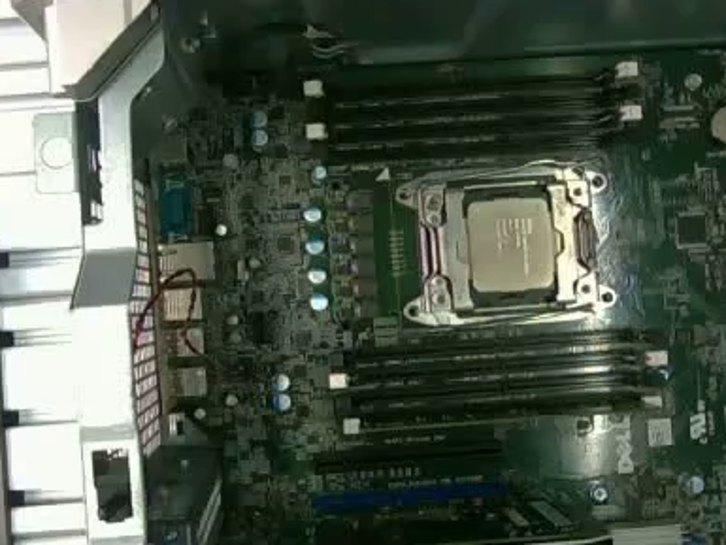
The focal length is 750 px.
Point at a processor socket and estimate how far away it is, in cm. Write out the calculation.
Pixel: (508, 244)
Endpoints: (419, 250), (596, 239)
Apparent size = √((596 - 419)² + (250 - 239)²) = 177 px
Physical size ≈ 8.5 cm
Distance = focal length × physical size / apparent size = 750 × 8.5 / 177 = 36.0 cm
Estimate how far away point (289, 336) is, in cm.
35.6
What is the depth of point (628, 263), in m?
0.360
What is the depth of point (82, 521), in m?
0.370
